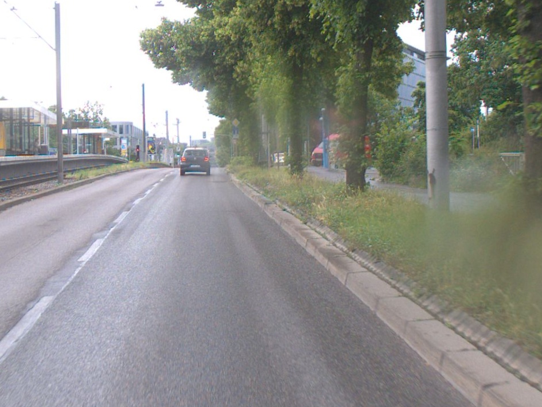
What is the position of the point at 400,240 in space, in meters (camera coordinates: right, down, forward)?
(1.58, 0.43, 11.49)

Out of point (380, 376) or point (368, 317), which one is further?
point (368, 317)

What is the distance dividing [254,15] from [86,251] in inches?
699

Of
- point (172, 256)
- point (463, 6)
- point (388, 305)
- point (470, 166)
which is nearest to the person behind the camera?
point (388, 305)

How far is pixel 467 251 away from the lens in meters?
10.3

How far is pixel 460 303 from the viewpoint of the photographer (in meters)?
7.74

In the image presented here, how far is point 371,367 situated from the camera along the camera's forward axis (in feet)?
22.6

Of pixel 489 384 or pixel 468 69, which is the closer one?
pixel 489 384

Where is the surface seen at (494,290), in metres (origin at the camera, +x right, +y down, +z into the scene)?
(1.85, 0.68, 7.90)

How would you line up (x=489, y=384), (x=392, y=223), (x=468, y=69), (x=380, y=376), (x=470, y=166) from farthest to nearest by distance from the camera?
(x=468, y=69)
(x=470, y=166)
(x=392, y=223)
(x=380, y=376)
(x=489, y=384)

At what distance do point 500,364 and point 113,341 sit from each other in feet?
10.2

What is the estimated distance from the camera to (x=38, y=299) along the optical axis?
31.0 feet

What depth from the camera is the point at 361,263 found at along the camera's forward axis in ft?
36.9

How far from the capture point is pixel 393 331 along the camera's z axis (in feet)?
26.7

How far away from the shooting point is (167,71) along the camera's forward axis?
165 ft

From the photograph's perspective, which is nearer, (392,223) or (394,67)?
(392,223)

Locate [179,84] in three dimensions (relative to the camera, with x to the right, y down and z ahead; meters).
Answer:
(-5.45, -6.77, 54.90)

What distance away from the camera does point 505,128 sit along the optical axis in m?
70.4

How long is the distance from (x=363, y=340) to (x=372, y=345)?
0.72ft

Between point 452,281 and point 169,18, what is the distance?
43568 mm

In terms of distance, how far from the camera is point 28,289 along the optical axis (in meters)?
10.3

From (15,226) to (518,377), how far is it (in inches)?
552

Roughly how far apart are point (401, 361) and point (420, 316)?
3.19 feet
